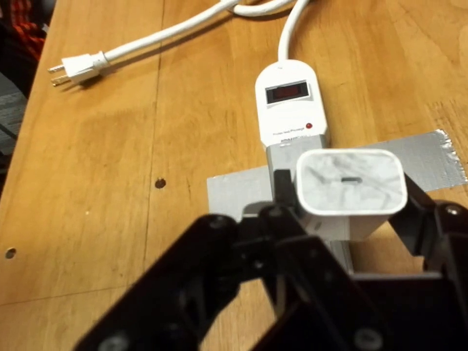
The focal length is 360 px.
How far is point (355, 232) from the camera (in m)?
0.153
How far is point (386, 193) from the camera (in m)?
0.139
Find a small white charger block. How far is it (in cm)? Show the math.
Position in the image: (350, 182)
Opposite edges: (297, 194), (406, 194)
Span in pixels = 406 − 297 = 109 px
Real span ≈ 4.2 cm
Depth = focal length × real span ÷ span in pixels = 360 × 4.2 ÷ 109 = 13.9 cm
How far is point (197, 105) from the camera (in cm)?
32.9
